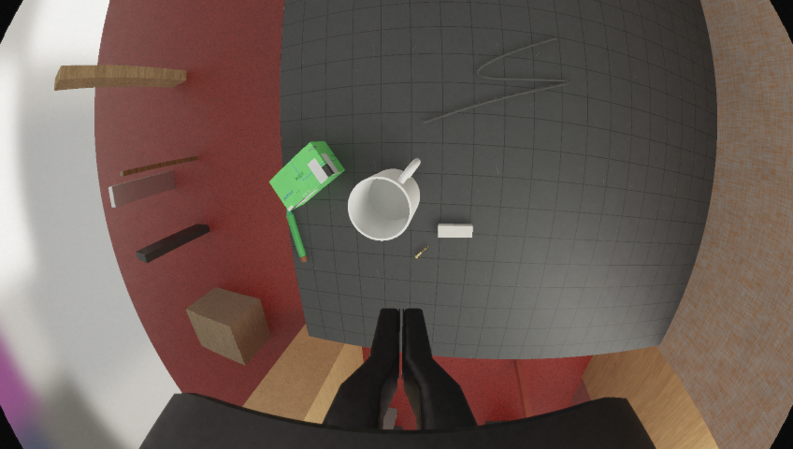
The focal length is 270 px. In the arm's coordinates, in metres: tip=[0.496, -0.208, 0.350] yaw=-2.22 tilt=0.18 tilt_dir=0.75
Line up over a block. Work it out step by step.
Block: at (454, 230)
Spot straight below the gripper: (438, 187)
Offset right in the picture ≈ 0.031 m
Offset up in the picture ≈ -0.068 m
Picture right, in the arm's axes = (cos(yaw), sin(yaw)) = (cos(-2.22), sin(-2.22)) = (-0.605, -0.797)
Picture up, in the arm's axes = (-sin(yaw), cos(yaw)) = (0.797, -0.605)
Move = offset right * picture right + offset up * picture up = 0.031 * (-0.605, -0.797) + (-0.068) * (0.797, -0.605) = (-0.073, 0.016) m
Goal = tip + move = (0.496, -0.208) + (-0.073, 0.016) = (0.423, -0.192) m
Distance to move = sqrt((-0.073)^2 + 0.016^2) = 0.075 m
Lined up to begin with (within 0.02 m)? 0.075 >= 0.02, so no
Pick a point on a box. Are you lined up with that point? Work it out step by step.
Box: at (306, 174)
Spot straight below the gripper: (438, 187)
Offset right in the picture ≈ -0.210 m
Offset up in the picture ≈ 0.027 m
Picture right, in the arm's axes = (cos(yaw), sin(yaw)) = (cos(-2.22), sin(-2.22)) = (-0.605, -0.797)
Picture up, in the arm's axes = (-sin(yaw), cos(yaw)) = (0.797, -0.605)
Move = offset right * picture right + offset up * picture up = -0.210 * (-0.605, -0.797) + 0.027 * (0.797, -0.605) = (0.149, 0.151) m
Goal = tip + move = (0.496, -0.208) + (0.149, 0.151) = (0.645, -0.057) m
Distance to move = sqrt(0.149^2 + 0.151^2) = 0.212 m
Lined up (within 0.02 m)? 0.212 >= 0.02, so no
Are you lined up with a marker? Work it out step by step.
Marker: at (296, 237)
Spot straight below the gripper: (438, 187)
Offset right in the picture ≈ -0.269 m
Offset up in the picture ≈ -0.101 m
Picture right, in the arm's axes = (cos(yaw), sin(yaw)) = (cos(-2.22), sin(-2.22)) = (-0.605, -0.797)
Picture up, in the arm's axes = (-sin(yaw), cos(yaw)) = (0.797, -0.605)
Move = offset right * picture right + offset up * picture up = -0.269 * (-0.605, -0.797) + (-0.101) * (0.797, -0.605) = (0.082, 0.275) m
Goal = tip + move = (0.496, -0.208) + (0.082, 0.275) = (0.578, 0.067) m
Distance to move = sqrt(0.082^2 + 0.275^2) = 0.287 m
Lined up (within 0.02 m)? 0.287 >= 0.02, so no
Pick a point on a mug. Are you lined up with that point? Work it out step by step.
Mug: at (384, 203)
Spot straight below the gripper: (438, 187)
Offset right in the picture ≈ -0.090 m
Offset up in the picture ≈ -0.030 m
Picture right, in the arm's axes = (cos(yaw), sin(yaw)) = (cos(-2.22), sin(-2.22)) = (-0.605, -0.797)
Picture up, in the arm's axes = (-sin(yaw), cos(yaw)) = (0.797, -0.605)
Move = offset right * picture right + offset up * picture up = -0.090 * (-0.605, -0.797) + (-0.030) * (0.797, -0.605) = (0.031, 0.090) m
Goal = tip + move = (0.496, -0.208) + (0.031, 0.090) = (0.527, -0.118) m
Distance to move = sqrt(0.031^2 + 0.090^2) = 0.095 m
Lined up (within 0.02 m)? 0.095 >= 0.02, so no
